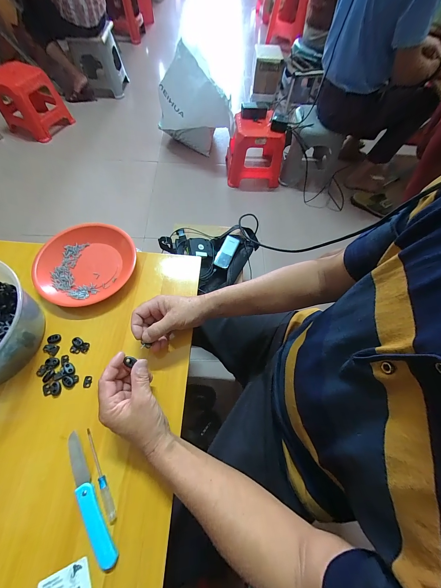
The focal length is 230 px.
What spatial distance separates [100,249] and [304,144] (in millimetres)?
1235

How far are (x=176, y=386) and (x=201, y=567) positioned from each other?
17.97 inches

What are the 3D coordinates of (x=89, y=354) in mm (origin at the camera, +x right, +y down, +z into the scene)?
(-234, 109, 405)

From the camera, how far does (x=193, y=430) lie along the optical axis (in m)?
0.759

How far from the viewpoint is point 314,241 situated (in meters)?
1.520

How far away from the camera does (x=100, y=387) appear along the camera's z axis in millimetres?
309

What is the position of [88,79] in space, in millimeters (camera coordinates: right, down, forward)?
(-981, -1592, 1681)

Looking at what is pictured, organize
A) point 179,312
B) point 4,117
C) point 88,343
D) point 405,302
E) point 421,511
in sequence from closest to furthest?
point 421,511 < point 405,302 < point 179,312 < point 88,343 < point 4,117

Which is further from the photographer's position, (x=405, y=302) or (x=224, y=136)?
(x=224, y=136)

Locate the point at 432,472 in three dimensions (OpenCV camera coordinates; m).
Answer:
(0.153, 0.129, 0.164)

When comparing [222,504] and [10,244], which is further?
[10,244]

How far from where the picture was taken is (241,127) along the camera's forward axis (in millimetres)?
1230

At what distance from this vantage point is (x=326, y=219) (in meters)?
1.469

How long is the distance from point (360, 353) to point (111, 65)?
88.90 inches

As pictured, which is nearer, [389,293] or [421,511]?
[421,511]

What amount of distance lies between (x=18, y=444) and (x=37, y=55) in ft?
7.507

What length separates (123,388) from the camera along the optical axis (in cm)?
34.6

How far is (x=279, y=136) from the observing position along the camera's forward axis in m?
1.276

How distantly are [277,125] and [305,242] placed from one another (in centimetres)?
69.1

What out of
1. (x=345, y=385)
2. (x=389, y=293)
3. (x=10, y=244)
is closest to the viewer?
(x=389, y=293)

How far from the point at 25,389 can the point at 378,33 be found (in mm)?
1499

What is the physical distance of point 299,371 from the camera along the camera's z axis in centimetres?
35.8

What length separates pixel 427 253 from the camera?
21.2 centimetres
